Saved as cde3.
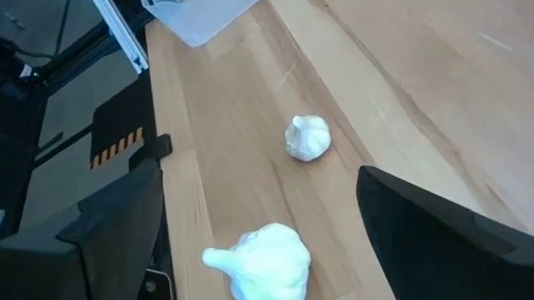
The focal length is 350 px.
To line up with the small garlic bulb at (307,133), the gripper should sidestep right.
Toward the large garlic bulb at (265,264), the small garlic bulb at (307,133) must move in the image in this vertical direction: down.
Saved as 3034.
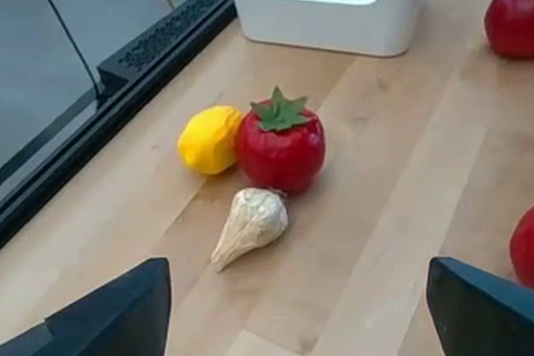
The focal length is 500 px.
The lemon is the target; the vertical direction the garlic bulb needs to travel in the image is up.
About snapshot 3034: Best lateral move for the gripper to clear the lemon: right.
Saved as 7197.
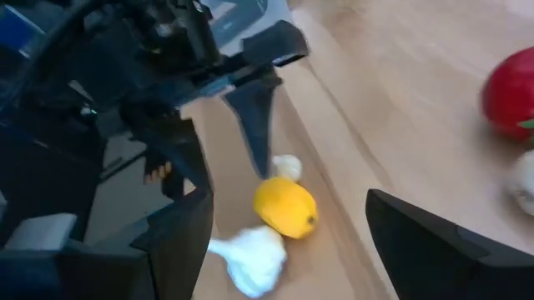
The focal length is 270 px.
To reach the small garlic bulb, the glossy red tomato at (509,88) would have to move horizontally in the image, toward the left.
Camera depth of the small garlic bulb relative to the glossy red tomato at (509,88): farther.
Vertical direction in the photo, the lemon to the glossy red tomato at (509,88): up.
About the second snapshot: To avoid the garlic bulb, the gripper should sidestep right.
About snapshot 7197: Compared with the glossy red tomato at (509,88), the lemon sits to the left in the photo.
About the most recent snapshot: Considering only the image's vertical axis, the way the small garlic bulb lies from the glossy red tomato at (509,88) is down.
